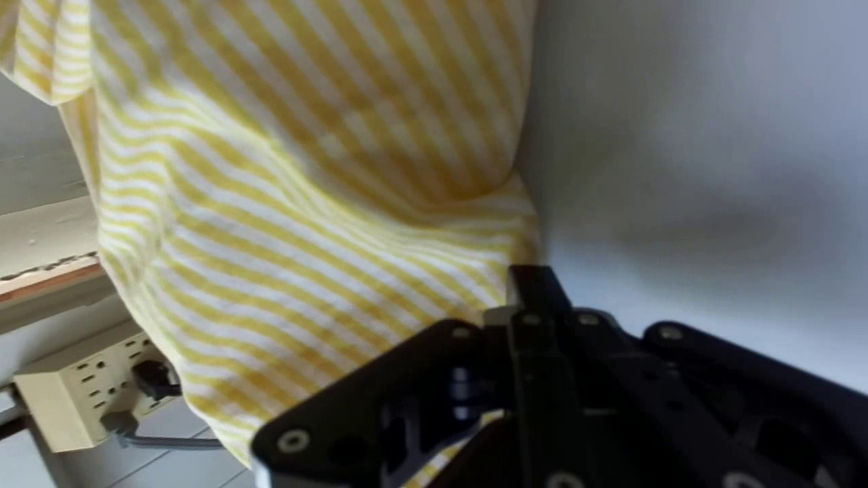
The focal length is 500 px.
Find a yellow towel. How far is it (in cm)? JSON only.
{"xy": [293, 127], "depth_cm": 13.1}
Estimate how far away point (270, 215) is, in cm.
14.8
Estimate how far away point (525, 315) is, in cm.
12.8
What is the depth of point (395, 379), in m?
0.10
